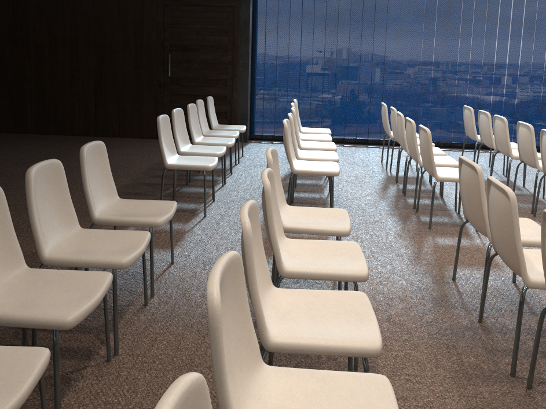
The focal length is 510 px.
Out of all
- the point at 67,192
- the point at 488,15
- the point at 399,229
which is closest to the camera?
the point at 67,192

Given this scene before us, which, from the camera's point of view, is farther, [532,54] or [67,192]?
[532,54]

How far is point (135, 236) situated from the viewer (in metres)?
2.88

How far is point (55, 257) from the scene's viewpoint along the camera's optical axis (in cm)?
258

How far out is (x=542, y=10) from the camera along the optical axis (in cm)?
794

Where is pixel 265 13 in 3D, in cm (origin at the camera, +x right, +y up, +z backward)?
(-13, 324, -829)

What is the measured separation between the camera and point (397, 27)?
8.20 meters

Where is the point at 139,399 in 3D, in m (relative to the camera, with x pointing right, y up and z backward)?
(-0.57, -0.83, -2.35)

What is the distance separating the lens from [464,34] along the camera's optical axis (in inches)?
320

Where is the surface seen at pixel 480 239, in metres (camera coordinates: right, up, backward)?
(1.77, -0.29, -4.39)

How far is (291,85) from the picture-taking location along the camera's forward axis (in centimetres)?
857

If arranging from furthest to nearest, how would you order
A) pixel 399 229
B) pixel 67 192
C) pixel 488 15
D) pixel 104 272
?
pixel 488 15
pixel 399 229
pixel 67 192
pixel 104 272

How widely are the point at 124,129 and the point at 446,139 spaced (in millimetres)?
5594

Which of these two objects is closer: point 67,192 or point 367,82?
point 67,192

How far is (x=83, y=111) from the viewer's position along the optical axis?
8725 millimetres

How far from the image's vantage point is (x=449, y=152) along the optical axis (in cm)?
839

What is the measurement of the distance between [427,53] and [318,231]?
6277 mm

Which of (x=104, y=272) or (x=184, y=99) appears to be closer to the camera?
(x=104, y=272)

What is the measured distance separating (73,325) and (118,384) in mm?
522

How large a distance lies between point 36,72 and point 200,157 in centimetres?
521

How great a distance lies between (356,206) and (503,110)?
4713mm

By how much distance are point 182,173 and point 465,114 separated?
3926mm

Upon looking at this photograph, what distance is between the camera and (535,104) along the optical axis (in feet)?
27.5
